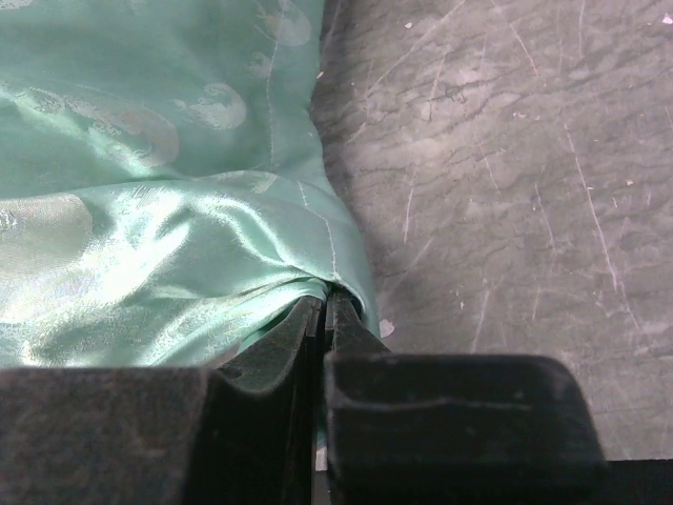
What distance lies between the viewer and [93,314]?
0.16 m

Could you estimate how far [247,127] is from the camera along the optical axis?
189 millimetres

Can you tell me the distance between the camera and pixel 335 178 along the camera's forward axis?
0.811 feet

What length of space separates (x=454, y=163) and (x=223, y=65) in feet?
0.42

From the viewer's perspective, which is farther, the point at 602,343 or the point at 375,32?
the point at 375,32

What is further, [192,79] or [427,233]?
[427,233]

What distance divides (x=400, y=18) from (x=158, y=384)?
0.886 feet

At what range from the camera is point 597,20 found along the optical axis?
21.9cm

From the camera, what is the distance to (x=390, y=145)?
241 mm

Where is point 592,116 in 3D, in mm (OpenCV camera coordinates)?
(129, -70, 213)

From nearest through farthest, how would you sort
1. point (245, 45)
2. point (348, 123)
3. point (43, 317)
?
point (43, 317), point (245, 45), point (348, 123)

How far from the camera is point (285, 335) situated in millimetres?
95

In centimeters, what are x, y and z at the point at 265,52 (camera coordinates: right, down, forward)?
(-3.8, -9.5, 19.8)

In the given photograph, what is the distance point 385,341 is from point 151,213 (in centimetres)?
13.4

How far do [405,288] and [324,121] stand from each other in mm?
114

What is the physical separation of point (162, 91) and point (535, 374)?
18.2 cm

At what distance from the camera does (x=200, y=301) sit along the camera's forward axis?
0.16 meters

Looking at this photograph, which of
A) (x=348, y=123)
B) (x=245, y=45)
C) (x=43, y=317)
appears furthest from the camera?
(x=348, y=123)

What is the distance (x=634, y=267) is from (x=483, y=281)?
0.233 feet

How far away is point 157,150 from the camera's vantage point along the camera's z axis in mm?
165

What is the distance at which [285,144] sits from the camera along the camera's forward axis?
20.1cm

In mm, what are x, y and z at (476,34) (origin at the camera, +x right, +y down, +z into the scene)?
(76, -124, 236)
